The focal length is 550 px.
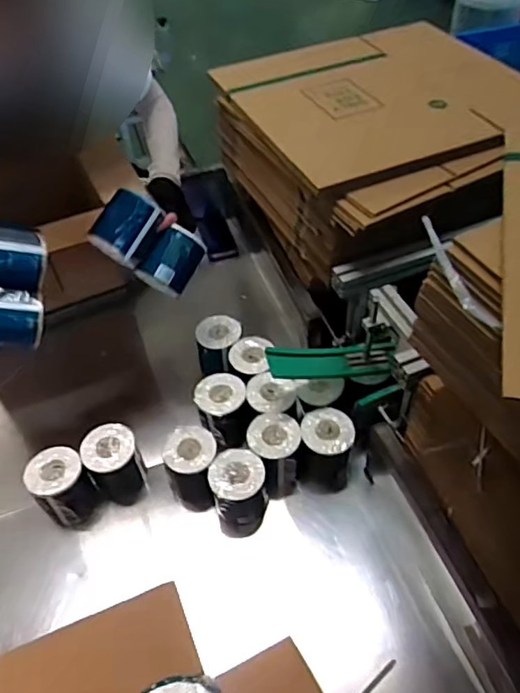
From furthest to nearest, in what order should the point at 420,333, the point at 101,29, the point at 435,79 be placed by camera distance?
the point at 435,79
the point at 101,29
the point at 420,333

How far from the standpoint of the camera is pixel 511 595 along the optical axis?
29.96 inches

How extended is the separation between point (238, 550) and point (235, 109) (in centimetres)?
84.4

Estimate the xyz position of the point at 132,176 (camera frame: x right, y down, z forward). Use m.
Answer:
(-0.247, -0.330, 1.067)

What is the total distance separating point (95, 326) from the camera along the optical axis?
118.0cm

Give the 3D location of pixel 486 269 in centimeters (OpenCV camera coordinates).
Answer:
(23.0, -7.8, 56.0)

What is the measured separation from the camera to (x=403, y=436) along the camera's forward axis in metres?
0.908

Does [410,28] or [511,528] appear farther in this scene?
[410,28]

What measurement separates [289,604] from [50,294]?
2.702 ft

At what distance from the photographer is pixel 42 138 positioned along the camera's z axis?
102.5cm

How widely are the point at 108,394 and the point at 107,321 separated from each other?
0.156 metres

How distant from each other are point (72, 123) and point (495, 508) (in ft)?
3.159

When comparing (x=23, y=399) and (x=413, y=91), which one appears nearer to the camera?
(x=413, y=91)

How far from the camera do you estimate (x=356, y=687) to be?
2.715 feet

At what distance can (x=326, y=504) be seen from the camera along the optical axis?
46.82 inches

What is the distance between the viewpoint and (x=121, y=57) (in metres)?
0.985

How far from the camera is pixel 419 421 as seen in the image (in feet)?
2.826

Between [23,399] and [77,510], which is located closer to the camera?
[77,510]

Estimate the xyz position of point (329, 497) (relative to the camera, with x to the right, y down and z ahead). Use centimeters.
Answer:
(14.7, 31.9, 116.7)

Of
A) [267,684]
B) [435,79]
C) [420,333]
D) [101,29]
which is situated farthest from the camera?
[435,79]

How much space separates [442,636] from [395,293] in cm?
57.9

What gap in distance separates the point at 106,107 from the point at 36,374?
0.562m

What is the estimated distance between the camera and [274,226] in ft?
3.910
